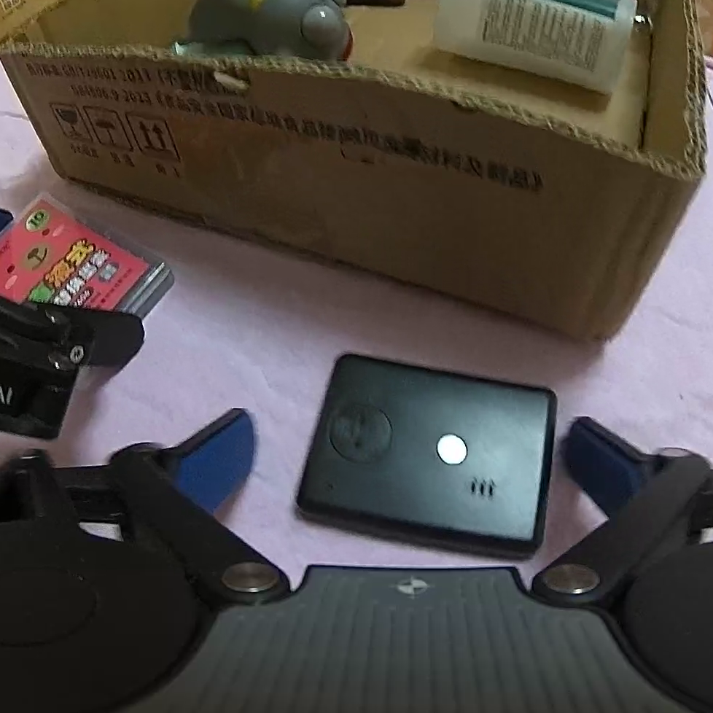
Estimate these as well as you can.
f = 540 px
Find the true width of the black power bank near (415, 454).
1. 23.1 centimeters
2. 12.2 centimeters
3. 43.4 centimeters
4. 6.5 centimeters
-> 4
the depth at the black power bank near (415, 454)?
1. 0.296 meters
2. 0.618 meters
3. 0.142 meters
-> 3
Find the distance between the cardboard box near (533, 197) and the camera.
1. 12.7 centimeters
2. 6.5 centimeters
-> 1
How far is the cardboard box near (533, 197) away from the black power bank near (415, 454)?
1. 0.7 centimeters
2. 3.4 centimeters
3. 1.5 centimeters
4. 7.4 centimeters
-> 4
